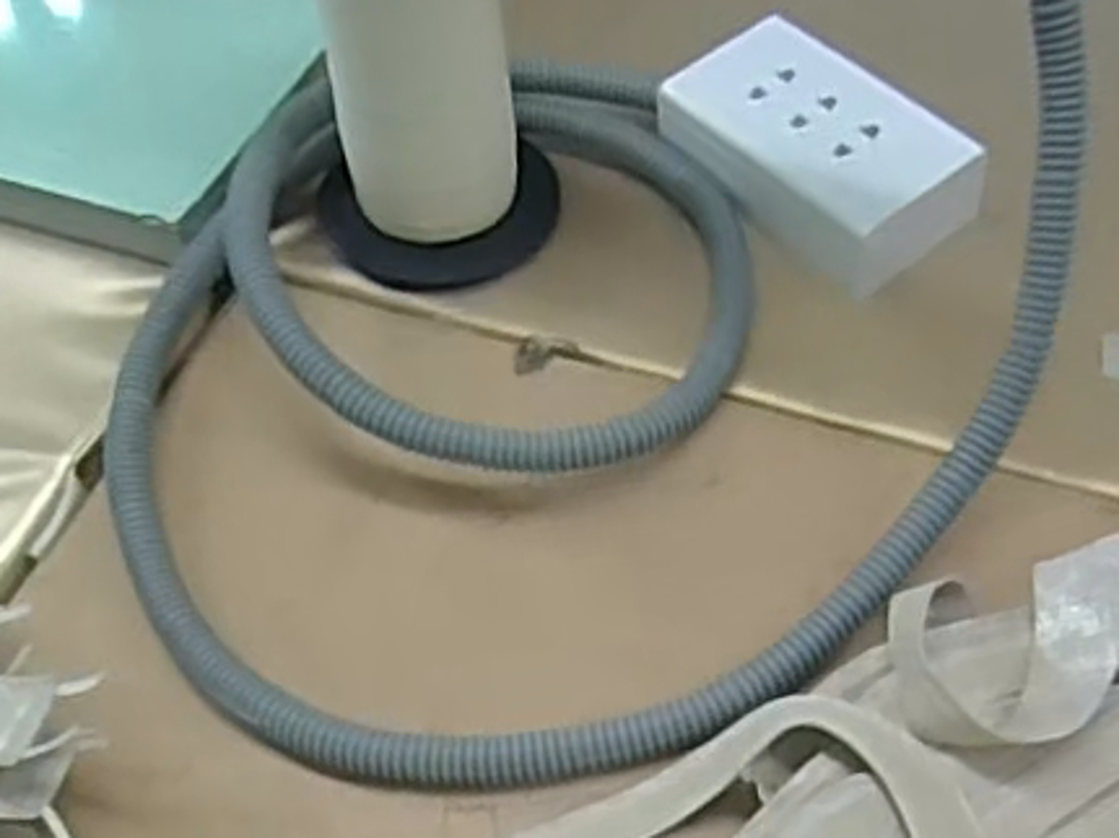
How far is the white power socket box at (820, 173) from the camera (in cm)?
60.0
